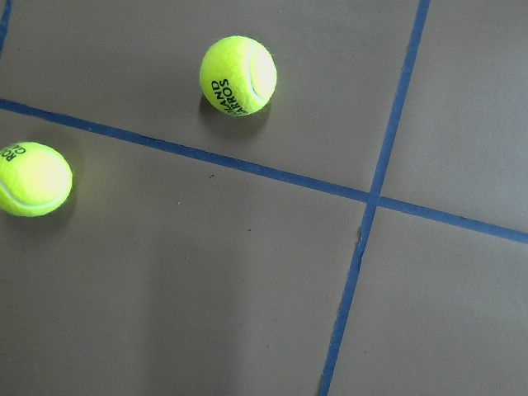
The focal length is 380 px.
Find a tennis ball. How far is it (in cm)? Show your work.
Position in the image: (237, 70)
Edges: (220, 110), (255, 40)
Size in pixels = √((255 − 220)² + (110 − 40)²) = 78 px
Physical size ≈ 6.6 cm
Distance from the camera = focal length × physical size / size in pixels = 380 × 6.6 / 78 = 32.2 cm
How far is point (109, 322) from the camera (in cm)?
37.8
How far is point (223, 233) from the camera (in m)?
0.376
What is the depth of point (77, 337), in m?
0.379
